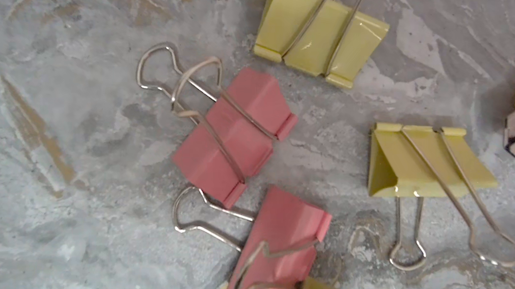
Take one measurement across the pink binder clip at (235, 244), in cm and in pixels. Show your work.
Physical span ~ 6.6 cm
Edge pixels: (172, 218), (307, 275)
Apparent span = sqrt((307 - 172)**2 + (275 - 218)**2) = 147 px
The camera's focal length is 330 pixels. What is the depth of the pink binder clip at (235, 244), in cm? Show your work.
Depth = focal length * physical span / apparent span = 330 * 6.6 / 147 = 14.8 cm
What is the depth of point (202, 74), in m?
0.150
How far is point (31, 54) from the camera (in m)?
0.137
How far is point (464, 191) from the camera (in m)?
0.148
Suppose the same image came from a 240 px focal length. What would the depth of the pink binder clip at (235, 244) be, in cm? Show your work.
Depth = focal length * physical span / apparent span = 240 * 6.6 / 147 = 10.8 cm
